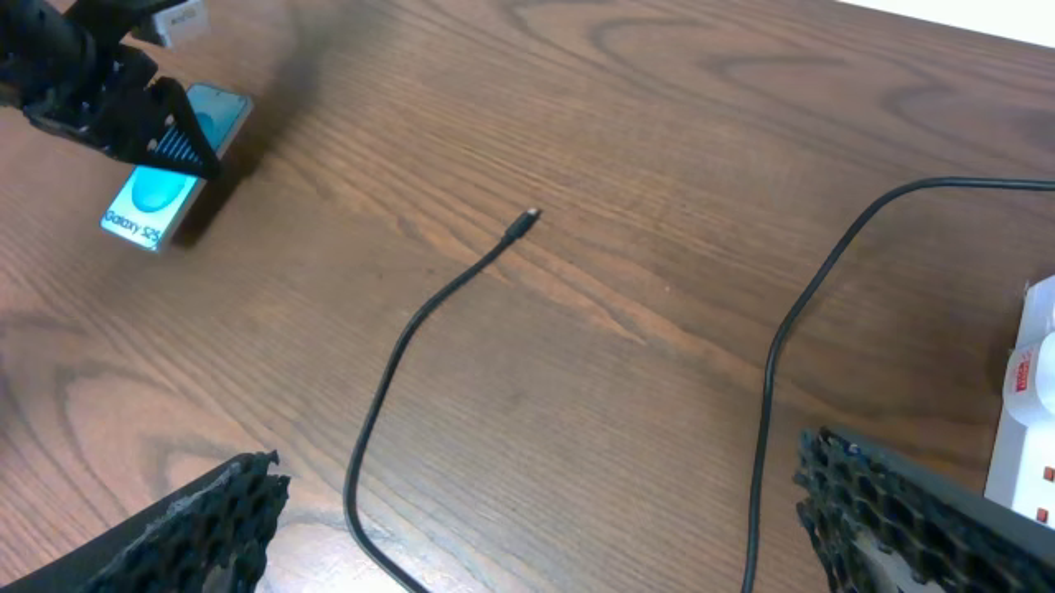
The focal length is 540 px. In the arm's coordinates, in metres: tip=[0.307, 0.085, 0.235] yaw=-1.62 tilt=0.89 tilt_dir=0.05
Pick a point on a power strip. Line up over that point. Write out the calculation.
Power strip: pixel (1019, 485)
Spot straight below the gripper: (572, 535)
Error right in the image: about 0.230 m
Error up in the image: about 0.023 m
Image right, in the arm's axes = (cos(yaw), sin(yaw)) = (cos(-1.62), sin(-1.62)) = (-0.049, -0.999)
Image up, in the arm's axes = (-sin(yaw), cos(yaw)) = (0.999, -0.049)
Move = error right * image right + error up * image up = 0.230 * (-0.049, -0.999) + 0.023 * (0.999, -0.049) = (0.012, -0.231) m
New position = tip + move = (0.307, 0.085) + (0.012, -0.231) = (0.319, -0.146) m
Length of the move = sqrt(0.012^2 + (-0.231)^2) = 0.231 m
Lined up before the move (within 0.02 m)? 0.231 >= 0.02, so no
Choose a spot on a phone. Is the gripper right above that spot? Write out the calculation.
Phone: pixel (159, 191)
Spot straight below the gripper: (572, 535)
Error right in the image: about -0.310 m
Error up in the image: about 0.237 m
Image right, in the arm's axes = (cos(yaw), sin(yaw)) = (cos(-1.62), sin(-1.62)) = (-0.049, -0.999)
Image up, in the arm's axes = (-sin(yaw), cos(yaw)) = (0.999, -0.049)
Move = error right * image right + error up * image up = -0.310 * (-0.049, -0.999) + 0.237 * (0.999, -0.049) = (0.252, 0.298) m
New position = tip + move = (0.307, 0.085) + (0.252, 0.298) = (0.559, 0.383) m
Length of the move = sqrt(0.252^2 + 0.298^2) = 0.390 m
Lined up (within 0.02 m)? 0.390 >= 0.02, so no
